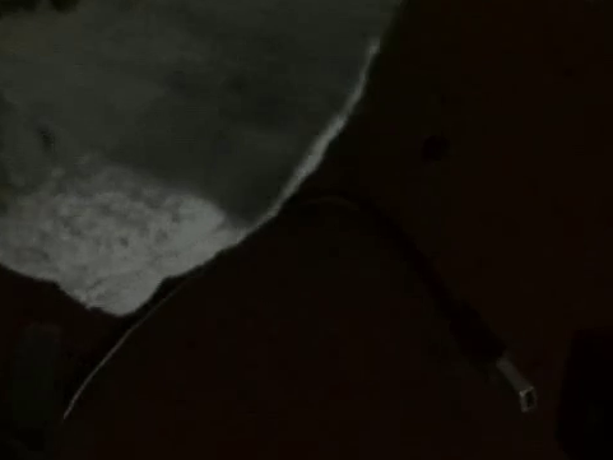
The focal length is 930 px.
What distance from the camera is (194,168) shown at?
12.0 centimetres

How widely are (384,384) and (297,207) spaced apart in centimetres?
6.4

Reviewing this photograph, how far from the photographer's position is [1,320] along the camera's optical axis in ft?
0.931

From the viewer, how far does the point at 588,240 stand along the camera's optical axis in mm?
315

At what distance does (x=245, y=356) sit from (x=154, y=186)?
0.186m

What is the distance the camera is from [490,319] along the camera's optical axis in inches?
12.31

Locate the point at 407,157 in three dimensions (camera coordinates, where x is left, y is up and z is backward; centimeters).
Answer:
(-3.0, 2.3, -30.2)

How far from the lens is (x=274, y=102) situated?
0.119 metres

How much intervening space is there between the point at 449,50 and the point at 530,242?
66mm

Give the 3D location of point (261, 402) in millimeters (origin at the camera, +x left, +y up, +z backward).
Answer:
(15, -55, -303)

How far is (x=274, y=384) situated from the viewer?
30.3 centimetres

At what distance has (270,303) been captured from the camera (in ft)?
0.984

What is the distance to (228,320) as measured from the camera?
298 millimetres

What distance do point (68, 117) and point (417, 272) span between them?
0.654 ft

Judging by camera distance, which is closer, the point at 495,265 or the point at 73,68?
the point at 73,68

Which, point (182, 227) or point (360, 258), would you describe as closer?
point (182, 227)

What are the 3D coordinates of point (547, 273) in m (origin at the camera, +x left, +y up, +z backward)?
(-0.074, -0.014, -0.314)

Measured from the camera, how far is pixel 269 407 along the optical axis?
304mm

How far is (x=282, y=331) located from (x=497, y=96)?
0.099m

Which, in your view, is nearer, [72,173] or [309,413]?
[72,173]

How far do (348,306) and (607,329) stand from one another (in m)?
0.083
